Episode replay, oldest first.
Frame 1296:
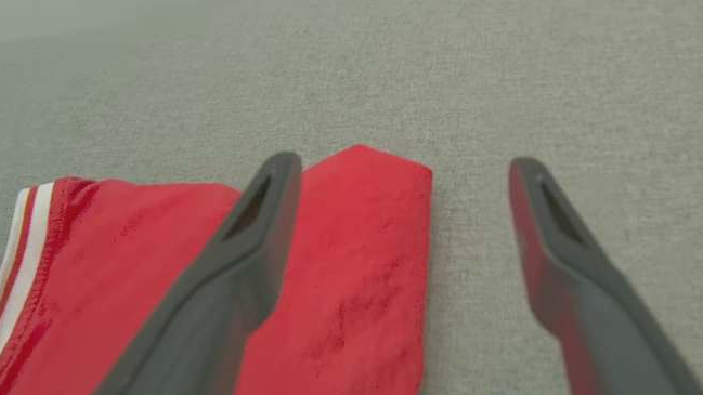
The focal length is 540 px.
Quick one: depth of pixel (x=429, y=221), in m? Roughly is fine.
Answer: 0.24
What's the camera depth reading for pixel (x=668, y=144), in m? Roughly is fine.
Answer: 0.22
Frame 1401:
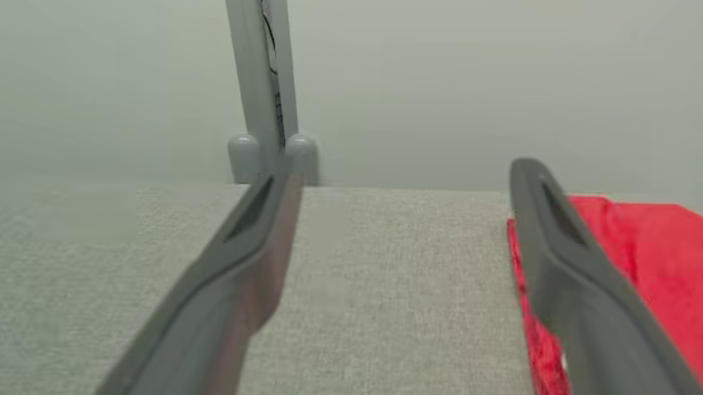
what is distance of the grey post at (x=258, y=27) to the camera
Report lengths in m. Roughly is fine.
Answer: 0.58
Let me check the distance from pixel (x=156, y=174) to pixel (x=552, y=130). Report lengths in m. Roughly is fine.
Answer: 0.50
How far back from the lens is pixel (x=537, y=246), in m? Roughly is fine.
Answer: 0.09
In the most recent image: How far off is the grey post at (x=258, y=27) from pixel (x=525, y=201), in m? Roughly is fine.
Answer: 0.54
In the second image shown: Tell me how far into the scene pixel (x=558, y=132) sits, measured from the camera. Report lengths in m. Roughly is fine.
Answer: 0.60
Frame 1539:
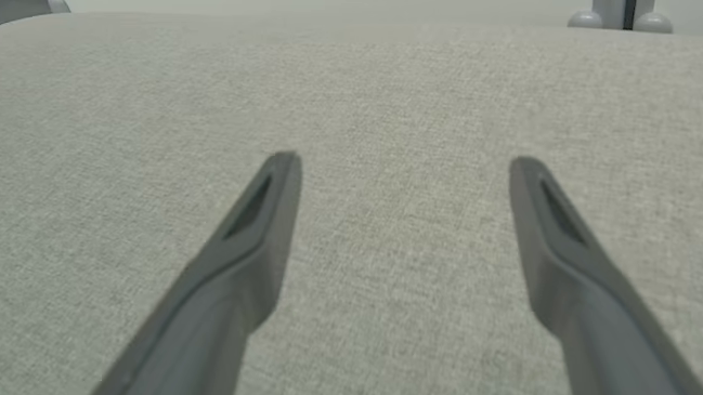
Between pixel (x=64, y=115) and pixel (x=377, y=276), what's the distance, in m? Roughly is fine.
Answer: 0.25
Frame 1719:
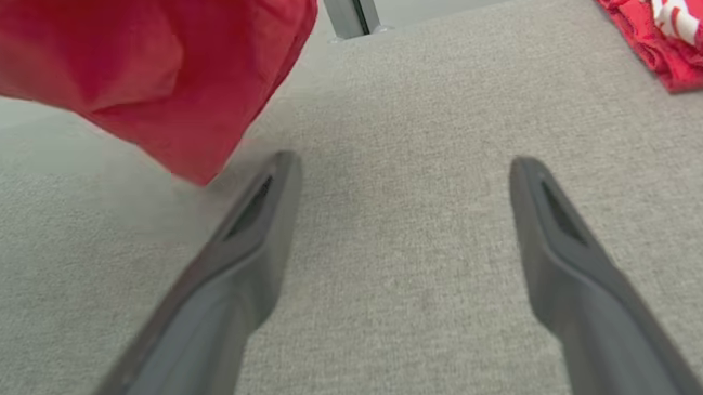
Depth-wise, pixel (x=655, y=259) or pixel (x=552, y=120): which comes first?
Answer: pixel (x=655, y=259)
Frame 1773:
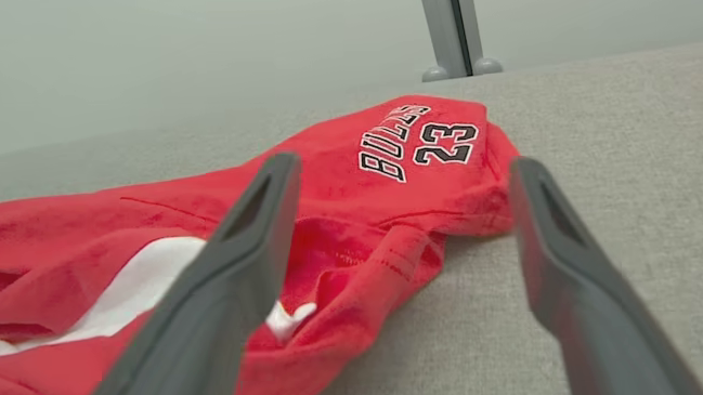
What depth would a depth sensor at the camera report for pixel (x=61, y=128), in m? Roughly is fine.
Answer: 0.96
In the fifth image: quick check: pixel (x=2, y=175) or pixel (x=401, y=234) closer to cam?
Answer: pixel (x=401, y=234)
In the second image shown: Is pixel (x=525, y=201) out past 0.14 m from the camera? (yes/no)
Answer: No
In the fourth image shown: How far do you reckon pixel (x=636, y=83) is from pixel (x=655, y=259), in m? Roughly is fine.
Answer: 0.11
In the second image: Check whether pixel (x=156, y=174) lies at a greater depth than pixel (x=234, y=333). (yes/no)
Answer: Yes
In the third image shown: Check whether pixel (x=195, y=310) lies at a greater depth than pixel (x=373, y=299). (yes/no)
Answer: No
